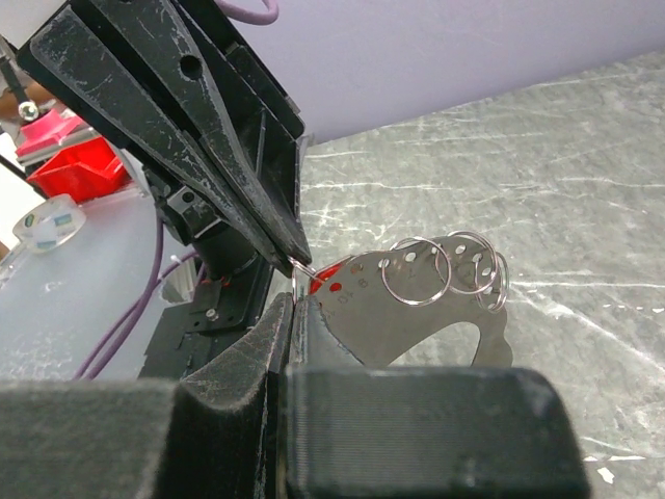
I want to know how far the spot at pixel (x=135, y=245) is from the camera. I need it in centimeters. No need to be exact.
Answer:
~65 cm.
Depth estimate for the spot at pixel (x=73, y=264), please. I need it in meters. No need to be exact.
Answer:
~0.68 m.
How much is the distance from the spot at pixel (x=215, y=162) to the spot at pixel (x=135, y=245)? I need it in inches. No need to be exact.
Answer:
~22 in.
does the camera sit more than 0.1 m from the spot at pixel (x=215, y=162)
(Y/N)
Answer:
Y.
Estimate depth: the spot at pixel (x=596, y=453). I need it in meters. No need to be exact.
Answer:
~0.27 m.
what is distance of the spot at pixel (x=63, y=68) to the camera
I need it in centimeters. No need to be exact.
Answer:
~16 cm.
